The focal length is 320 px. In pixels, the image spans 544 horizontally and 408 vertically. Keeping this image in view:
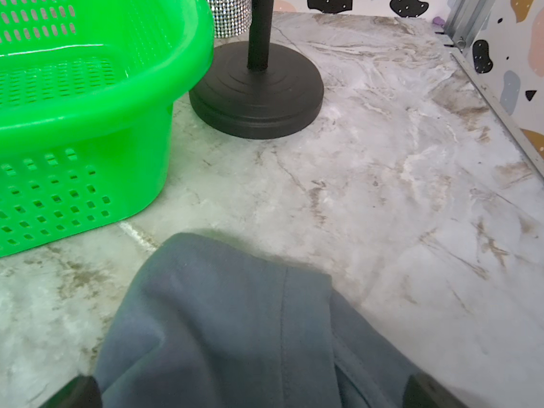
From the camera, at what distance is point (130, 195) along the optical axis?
6.64 inches

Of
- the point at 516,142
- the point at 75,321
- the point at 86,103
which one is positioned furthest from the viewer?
the point at 516,142

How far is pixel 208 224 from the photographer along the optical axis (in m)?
0.193

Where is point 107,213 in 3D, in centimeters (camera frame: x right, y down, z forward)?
(-9.1, 0.5, 17.3)

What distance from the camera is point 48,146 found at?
0.099m

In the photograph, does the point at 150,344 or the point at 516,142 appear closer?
the point at 150,344

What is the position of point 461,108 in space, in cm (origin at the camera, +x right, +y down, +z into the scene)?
(16.3, -7.7, 28.9)

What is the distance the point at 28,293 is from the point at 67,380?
1.96 inches

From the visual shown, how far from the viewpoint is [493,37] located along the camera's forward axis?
397 mm

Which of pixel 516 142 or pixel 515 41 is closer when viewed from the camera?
pixel 516 142

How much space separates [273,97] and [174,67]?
14.0 cm

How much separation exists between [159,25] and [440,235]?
0.661 ft

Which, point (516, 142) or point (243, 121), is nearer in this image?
point (243, 121)

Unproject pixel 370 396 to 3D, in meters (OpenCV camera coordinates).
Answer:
(0.039, 0.073, 0.132)

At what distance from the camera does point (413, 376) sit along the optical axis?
9.4 centimetres

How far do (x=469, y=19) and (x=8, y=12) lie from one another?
49.0 centimetres

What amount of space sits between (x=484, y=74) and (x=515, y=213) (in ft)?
0.854

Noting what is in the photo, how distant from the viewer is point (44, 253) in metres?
0.171

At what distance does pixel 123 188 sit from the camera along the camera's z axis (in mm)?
161

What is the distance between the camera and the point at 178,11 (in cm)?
13.9

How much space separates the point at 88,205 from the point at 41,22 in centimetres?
20.6

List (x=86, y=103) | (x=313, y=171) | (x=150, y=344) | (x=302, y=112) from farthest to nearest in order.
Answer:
(x=302, y=112), (x=313, y=171), (x=150, y=344), (x=86, y=103)

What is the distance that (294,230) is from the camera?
19.6cm
